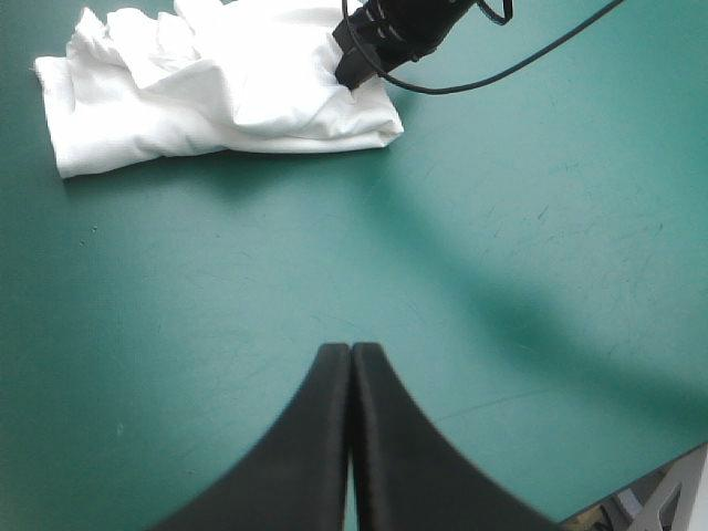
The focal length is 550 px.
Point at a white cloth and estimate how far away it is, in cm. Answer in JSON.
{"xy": [217, 76], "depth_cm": 40.1}
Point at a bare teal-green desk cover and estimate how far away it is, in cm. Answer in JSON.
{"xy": [520, 248], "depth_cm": 48.1}
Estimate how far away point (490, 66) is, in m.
0.567
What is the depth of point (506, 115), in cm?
54.3
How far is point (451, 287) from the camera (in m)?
0.450
